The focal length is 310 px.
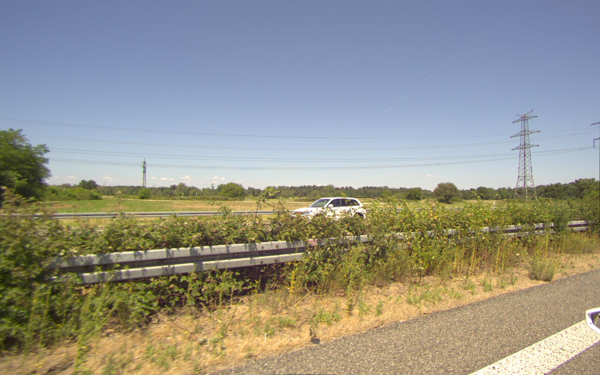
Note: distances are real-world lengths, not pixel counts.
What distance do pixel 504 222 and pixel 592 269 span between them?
5.78ft

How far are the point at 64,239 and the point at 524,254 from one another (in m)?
8.10

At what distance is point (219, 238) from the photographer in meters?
4.08

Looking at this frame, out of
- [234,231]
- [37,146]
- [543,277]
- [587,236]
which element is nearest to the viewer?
[234,231]

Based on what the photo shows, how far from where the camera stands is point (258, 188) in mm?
4279

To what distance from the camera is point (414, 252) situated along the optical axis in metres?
5.59

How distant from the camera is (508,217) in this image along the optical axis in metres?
7.20

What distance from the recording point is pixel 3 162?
5001 cm

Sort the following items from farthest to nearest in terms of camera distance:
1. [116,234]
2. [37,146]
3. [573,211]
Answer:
[37,146]
[573,211]
[116,234]

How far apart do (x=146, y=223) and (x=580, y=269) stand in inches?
307

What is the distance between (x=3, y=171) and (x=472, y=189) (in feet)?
215

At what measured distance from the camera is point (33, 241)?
3.02m

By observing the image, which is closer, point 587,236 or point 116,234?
point 116,234

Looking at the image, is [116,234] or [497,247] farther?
[497,247]

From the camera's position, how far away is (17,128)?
182ft

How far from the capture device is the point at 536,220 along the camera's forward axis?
826 cm

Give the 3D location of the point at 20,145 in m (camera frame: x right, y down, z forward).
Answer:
(-50.85, -7.60, 55.42)

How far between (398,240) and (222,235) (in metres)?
2.97

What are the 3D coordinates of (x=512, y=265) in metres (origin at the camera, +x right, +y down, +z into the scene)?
(4.24, 1.47, 6.19)

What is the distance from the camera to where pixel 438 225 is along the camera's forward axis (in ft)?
20.2

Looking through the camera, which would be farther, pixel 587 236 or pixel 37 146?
pixel 37 146

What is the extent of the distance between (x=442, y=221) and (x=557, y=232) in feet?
15.4

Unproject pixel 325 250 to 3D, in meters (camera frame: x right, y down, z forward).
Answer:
(0.34, 0.87, 4.60)
